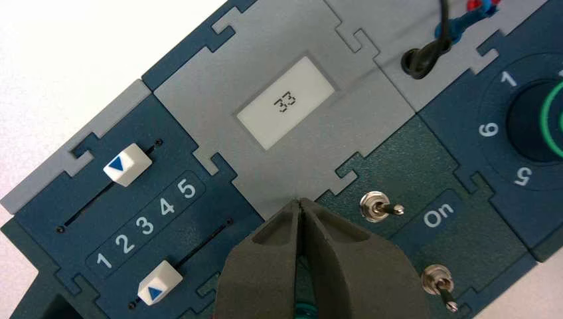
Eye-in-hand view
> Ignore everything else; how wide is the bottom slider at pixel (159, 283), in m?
0.014
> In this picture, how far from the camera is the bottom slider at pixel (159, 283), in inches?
5.6
